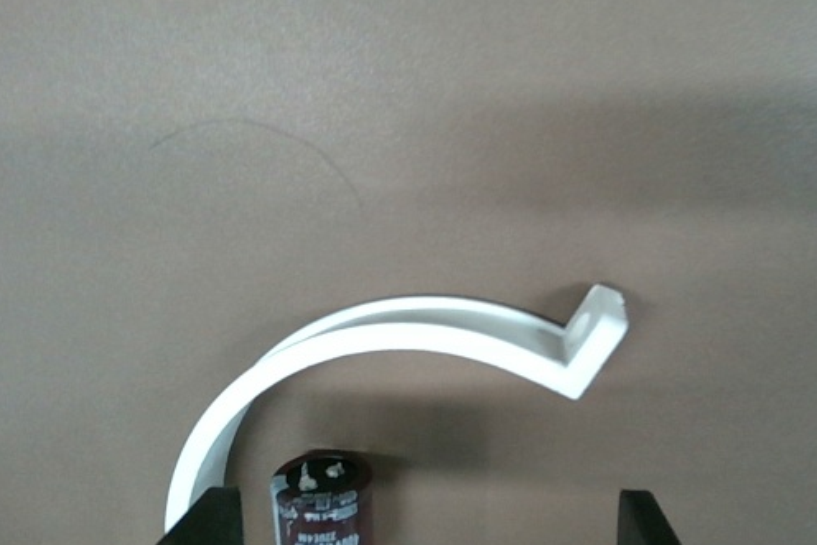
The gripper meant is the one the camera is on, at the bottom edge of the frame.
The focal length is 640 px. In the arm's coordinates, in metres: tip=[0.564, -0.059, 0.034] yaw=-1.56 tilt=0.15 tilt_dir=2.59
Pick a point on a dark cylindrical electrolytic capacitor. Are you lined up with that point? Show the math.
Dark cylindrical electrolytic capacitor: at (323, 540)
Spot straight below the gripper: (447, 451)
Error right in the image: about -0.033 m
Error up in the image: about -0.016 m
Image right, in the arm's axes = (cos(yaw), sin(yaw)) = (cos(-1.56), sin(-1.56)) = (0.011, -1.000)
Image up, in the arm's axes = (-sin(yaw), cos(yaw)) = (1.000, 0.011)
Move = error right * image right + error up * image up = -0.033 * (0.011, -1.000) + (-0.016) * (1.000, 0.011) = (-0.016, 0.033) m
Goal = tip + move = (0.564, -0.059) + (-0.016, 0.033) = (0.548, -0.026) m
Length of the move = sqrt((-0.016)^2 + 0.033^2) = 0.037 m
Lined up (within 0.02 m)? 0.037 >= 0.02, so no
